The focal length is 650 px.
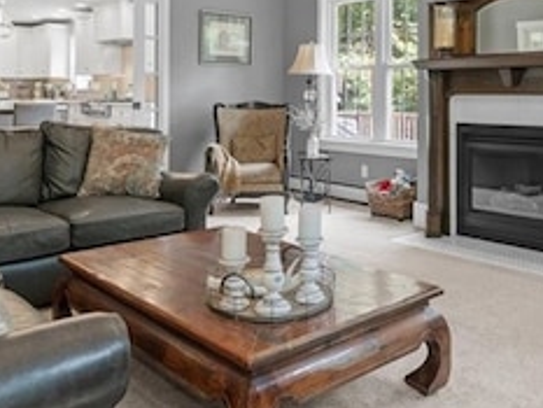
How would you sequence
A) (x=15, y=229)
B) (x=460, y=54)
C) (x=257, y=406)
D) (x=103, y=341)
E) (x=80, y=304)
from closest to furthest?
(x=103, y=341), (x=257, y=406), (x=80, y=304), (x=15, y=229), (x=460, y=54)

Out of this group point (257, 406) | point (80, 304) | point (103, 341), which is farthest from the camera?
point (80, 304)

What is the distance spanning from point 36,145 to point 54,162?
0.47 ft

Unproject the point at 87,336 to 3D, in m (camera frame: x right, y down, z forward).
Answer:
(-0.38, 0.27, 1.46)

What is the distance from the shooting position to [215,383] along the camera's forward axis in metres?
1.94

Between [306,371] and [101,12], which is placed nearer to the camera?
[306,371]

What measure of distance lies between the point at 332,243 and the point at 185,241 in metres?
1.88

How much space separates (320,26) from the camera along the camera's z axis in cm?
645

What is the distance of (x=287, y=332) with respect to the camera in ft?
6.48

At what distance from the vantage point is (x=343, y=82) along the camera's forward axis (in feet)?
21.3

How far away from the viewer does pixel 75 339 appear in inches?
56.9

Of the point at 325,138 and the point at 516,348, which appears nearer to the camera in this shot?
the point at 516,348

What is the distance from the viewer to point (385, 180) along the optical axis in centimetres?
570

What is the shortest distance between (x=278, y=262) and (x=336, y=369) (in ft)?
1.21

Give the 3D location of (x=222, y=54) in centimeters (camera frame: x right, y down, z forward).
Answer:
(-48, -153, 641)

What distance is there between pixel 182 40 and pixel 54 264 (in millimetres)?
3339

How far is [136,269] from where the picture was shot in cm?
261

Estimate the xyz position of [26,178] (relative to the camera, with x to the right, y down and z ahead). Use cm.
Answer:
(-135, -17, 373)

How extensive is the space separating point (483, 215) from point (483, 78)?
0.98 metres

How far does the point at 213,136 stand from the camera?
21.4ft

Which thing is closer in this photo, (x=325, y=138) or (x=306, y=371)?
(x=306, y=371)

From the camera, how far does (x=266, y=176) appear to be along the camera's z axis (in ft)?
18.8

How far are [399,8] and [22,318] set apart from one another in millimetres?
4814
